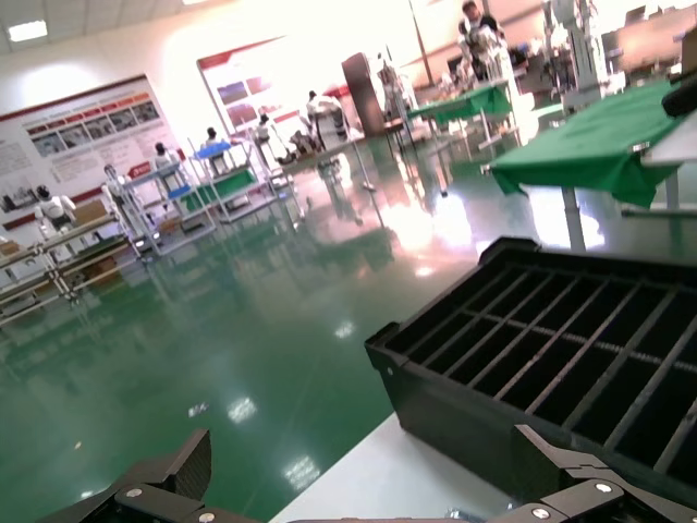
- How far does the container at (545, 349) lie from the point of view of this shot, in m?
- approximately 0.507 meters
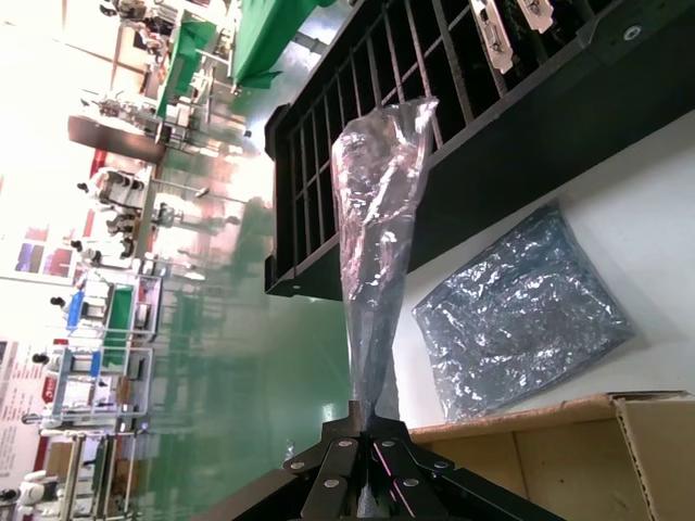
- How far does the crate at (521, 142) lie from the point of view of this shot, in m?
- approximately 0.378 meters
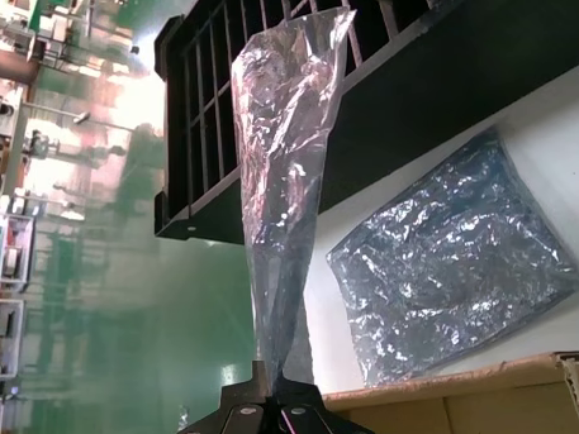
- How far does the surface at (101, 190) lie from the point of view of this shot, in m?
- approximately 4.687 meters
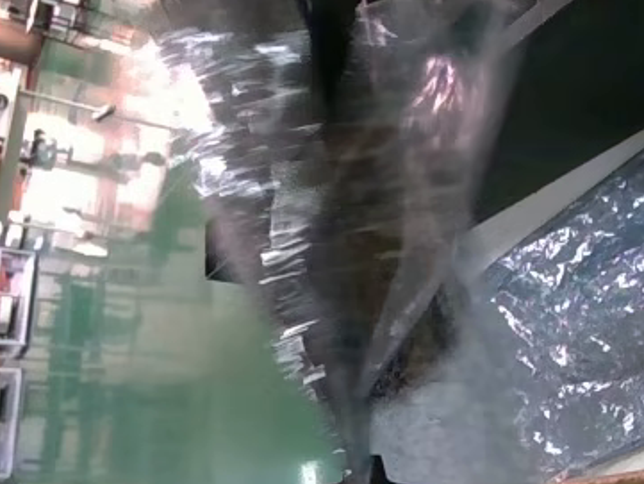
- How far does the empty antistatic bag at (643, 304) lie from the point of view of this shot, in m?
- approximately 0.436 meters
